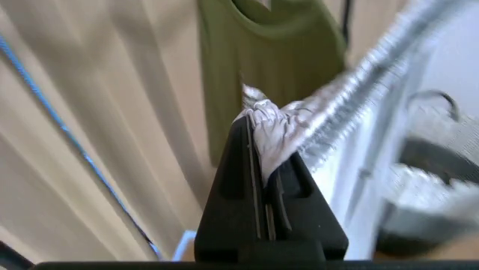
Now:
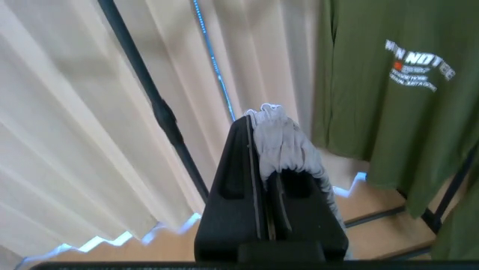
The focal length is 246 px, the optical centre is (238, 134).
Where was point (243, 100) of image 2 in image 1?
[93, 148]
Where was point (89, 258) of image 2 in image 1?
out of view
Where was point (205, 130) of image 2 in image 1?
[48, 192]
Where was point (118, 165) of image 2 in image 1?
out of view
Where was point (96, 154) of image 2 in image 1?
out of view
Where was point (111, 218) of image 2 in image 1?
out of view
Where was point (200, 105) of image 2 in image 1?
[30, 163]
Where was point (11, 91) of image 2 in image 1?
out of view
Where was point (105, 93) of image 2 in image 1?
out of view
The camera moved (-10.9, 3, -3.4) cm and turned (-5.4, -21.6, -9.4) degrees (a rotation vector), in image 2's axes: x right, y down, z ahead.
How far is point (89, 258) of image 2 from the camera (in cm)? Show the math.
Match in image 1: out of view, so can't triangulate
Estimated depth ~ 112.8 cm
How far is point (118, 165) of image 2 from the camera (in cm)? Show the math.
Match in image 1: out of view, so can't triangulate
Estimated depth ~ 71.7 cm
